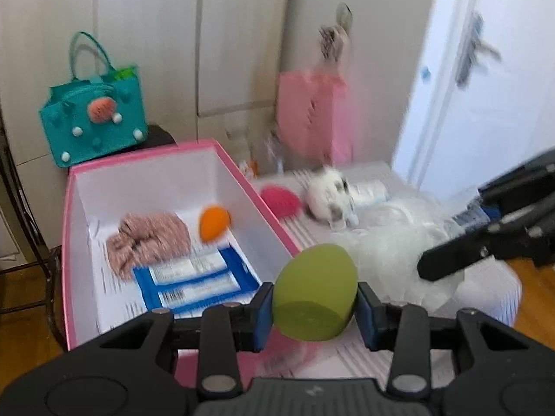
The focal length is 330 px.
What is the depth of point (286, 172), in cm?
134.1
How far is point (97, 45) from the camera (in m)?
0.702
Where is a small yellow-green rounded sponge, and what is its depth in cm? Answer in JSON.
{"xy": [314, 294], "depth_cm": 13.0}
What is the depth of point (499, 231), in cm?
14.4
